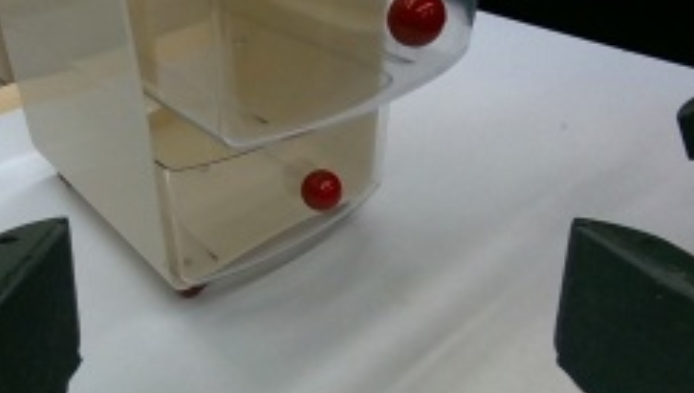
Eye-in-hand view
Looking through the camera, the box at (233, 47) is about 16.9 cm away.
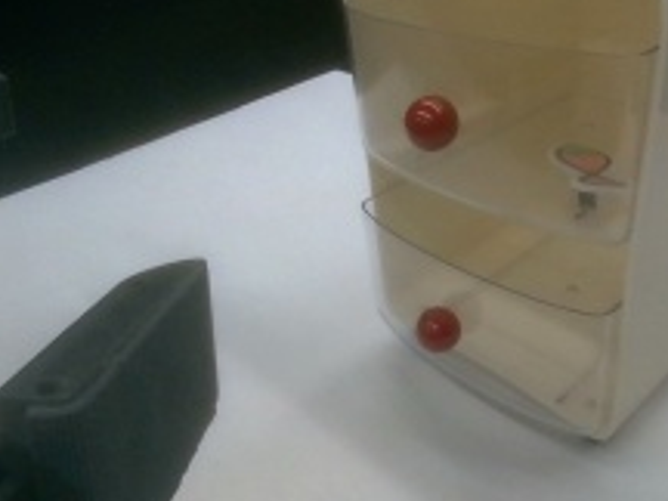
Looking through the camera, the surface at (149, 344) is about 7.8 cm away.
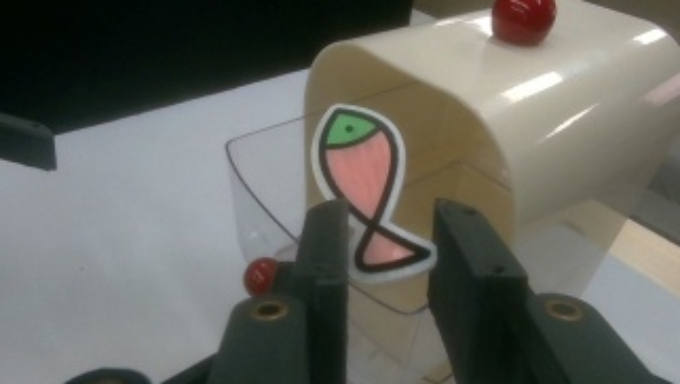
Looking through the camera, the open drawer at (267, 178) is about 23.3 cm away.
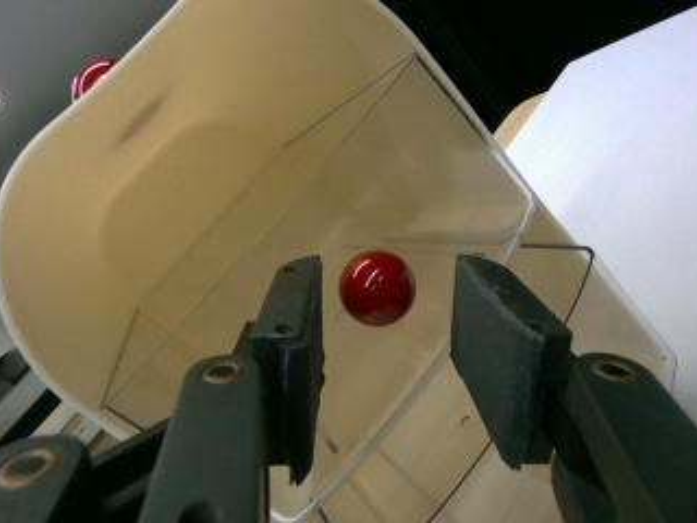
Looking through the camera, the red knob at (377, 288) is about 9.3 cm away.
